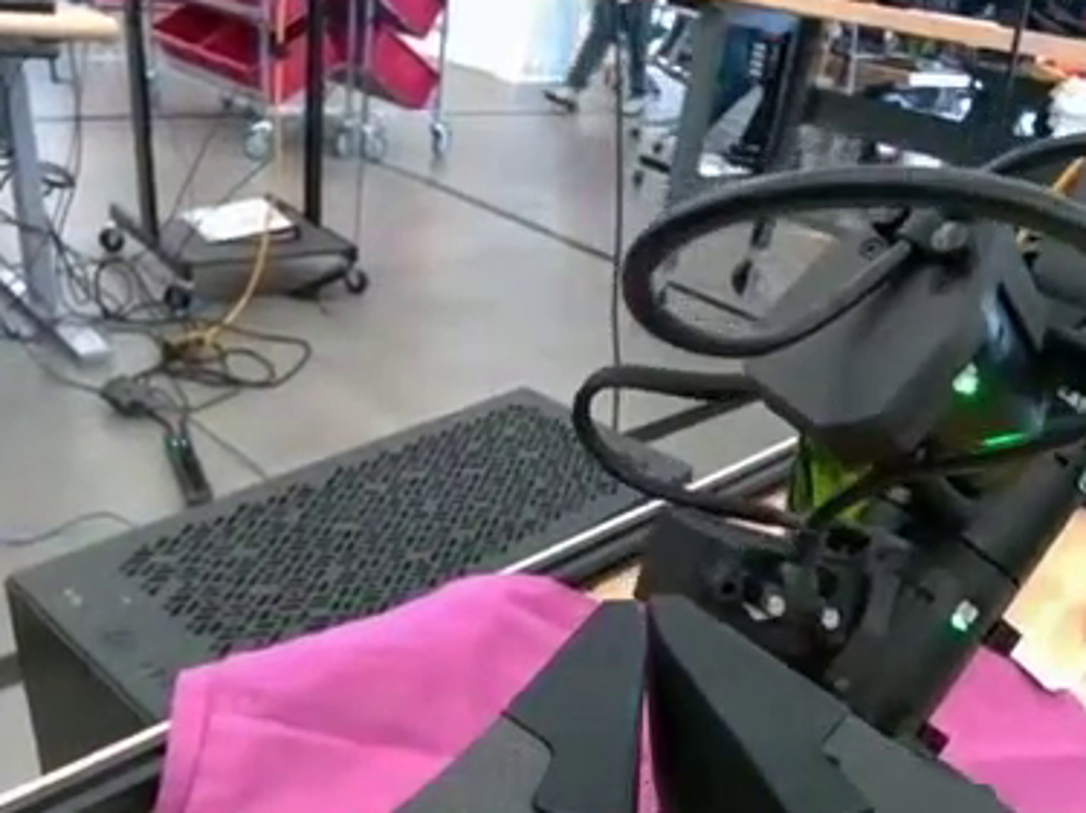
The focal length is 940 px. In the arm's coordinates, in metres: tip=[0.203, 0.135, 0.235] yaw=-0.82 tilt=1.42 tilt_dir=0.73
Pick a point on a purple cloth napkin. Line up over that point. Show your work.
Purple cloth napkin: pixel (372, 710)
Going straight down, the gripper lands: below the picture
Gap right in the picture: about -0.068 m
Gap up in the picture: about 0.236 m
Picture right, in the arm's axes = (cos(yaw), sin(yaw)) = (cos(-0.82), sin(-0.82)) = (0.682, -0.731)
Picture up, in the arm's axes = (-sin(yaw), cos(yaw)) = (0.731, 0.682)
Move = gap right * picture right + gap up * picture up = -0.068 * (0.682, -0.731) + 0.236 * (0.731, 0.682) = (0.126, 0.211) m
Target = tip + move = (0.203, 0.135) + (0.126, 0.211) = (0.329, 0.346) m
Length of the move = sqrt(0.126^2 + 0.211^2) = 0.246 m
Already lined up (within 0.02 m)? 0.246 >= 0.02, so no
